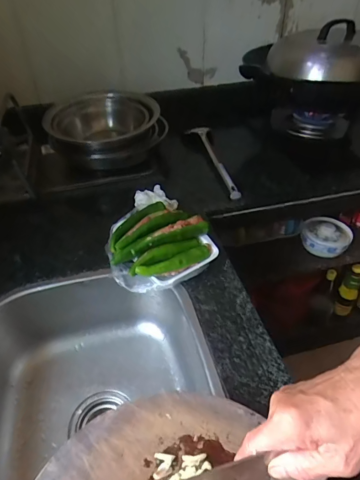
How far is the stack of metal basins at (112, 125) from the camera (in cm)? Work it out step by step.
Opposite edges: (48, 137), (167, 122)
Physical size ≈ 30.6 cm
Size in pixels = √((167 - 48)² + (137 - 122)²) = 120 px
Focal length ≈ 350 px
Depth = focal length × physical size / size in pixels = 350 × 30.6 / 120 = 89.2 cm
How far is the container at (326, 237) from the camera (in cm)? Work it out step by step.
Opposite edges: (300, 236), (353, 236)
Physical size ≈ 17.1 cm
Size in pixels = 353 - 300 = 53 px
Depth = focal length × physical size / size in pixels = 350 × 17.1 / 53 = 112.9 cm
